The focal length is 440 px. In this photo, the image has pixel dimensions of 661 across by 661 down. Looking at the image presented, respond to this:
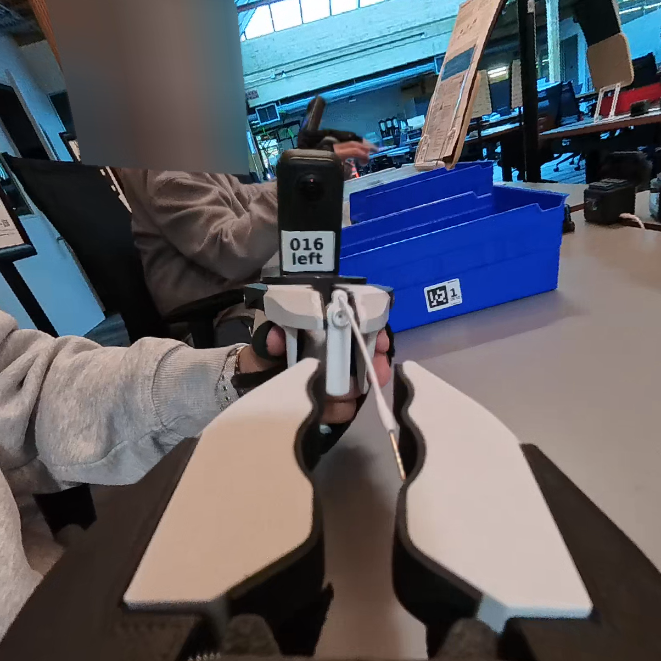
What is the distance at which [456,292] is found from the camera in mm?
497

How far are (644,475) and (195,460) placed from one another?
0.827 ft

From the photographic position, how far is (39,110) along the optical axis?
5.469 metres

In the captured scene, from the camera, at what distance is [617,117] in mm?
2443

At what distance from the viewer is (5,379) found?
37.5cm

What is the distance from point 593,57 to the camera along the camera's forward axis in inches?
97.91

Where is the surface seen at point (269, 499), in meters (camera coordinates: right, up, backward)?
(-0.011, -0.031, -0.078)

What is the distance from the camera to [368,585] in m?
0.214

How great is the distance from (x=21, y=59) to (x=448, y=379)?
6.802 m

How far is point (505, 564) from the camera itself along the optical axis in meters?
0.064

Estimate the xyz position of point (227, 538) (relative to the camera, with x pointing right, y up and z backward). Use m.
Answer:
(-0.017, -0.035, -0.070)

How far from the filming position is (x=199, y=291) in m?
1.131

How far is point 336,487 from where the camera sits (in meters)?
0.294

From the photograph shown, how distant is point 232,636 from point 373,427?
0.304 metres

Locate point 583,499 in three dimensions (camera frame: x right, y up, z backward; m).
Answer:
(0.047, -0.032, -0.075)
